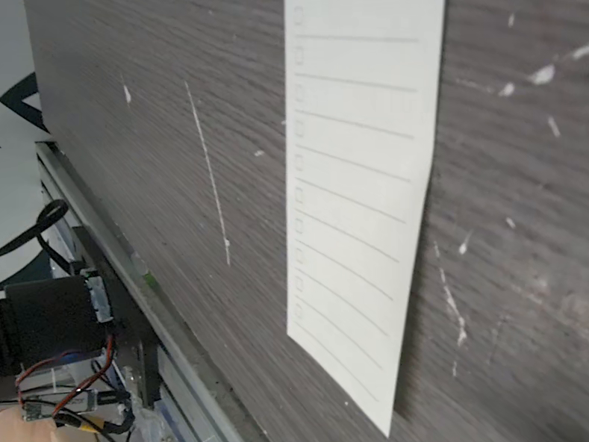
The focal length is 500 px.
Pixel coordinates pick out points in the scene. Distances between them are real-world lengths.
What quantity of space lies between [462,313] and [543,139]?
0.043 meters

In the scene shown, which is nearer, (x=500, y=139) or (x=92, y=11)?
(x=500, y=139)

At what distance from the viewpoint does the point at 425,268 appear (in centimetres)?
12.4

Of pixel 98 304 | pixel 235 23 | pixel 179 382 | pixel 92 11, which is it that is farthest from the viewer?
pixel 98 304

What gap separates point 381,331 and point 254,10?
0.109m

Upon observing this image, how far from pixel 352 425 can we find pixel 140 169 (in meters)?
0.231

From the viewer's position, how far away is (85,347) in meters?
0.421

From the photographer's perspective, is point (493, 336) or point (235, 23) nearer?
point (493, 336)

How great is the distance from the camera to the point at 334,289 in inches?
6.45

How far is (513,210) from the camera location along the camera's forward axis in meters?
0.097

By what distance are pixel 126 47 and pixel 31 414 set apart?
263 millimetres

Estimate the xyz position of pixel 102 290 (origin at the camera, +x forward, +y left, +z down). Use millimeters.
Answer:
(440, 142, 54)

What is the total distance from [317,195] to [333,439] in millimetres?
84

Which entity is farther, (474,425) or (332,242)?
(332,242)

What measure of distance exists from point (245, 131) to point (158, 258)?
0.171m

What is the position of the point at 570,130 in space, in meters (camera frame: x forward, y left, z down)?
(0.084, -0.049, -0.016)

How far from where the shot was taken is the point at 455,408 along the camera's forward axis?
119 mm

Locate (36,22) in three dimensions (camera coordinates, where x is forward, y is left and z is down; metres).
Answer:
(0.590, 0.230, -0.168)

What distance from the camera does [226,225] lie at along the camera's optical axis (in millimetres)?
239

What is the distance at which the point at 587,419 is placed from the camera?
3.33 inches

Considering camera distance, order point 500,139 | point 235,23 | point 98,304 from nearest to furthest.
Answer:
point 500,139
point 235,23
point 98,304

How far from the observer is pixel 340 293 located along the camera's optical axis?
0.162m

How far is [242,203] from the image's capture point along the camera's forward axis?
22.0cm
